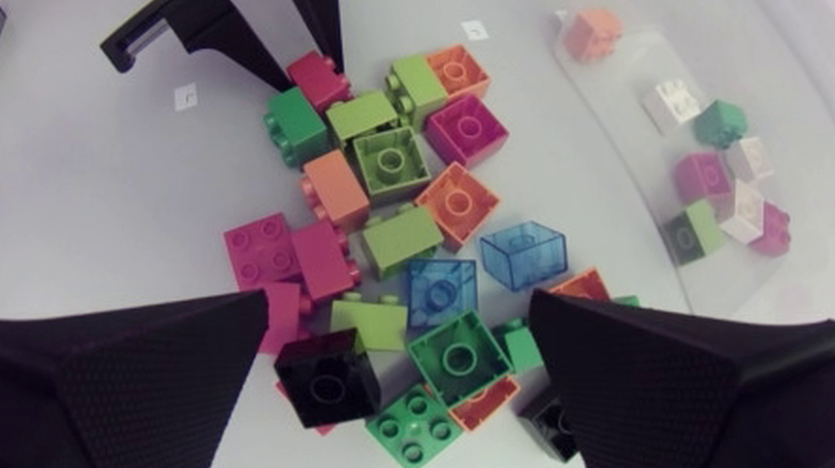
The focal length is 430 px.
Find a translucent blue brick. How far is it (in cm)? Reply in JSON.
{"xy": [441, 279], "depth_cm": 19.1}
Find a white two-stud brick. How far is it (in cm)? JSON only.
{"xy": [670, 102], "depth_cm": 18.8}
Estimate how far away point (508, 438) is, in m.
0.18
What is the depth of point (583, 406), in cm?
7.2
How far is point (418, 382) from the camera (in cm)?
19.0
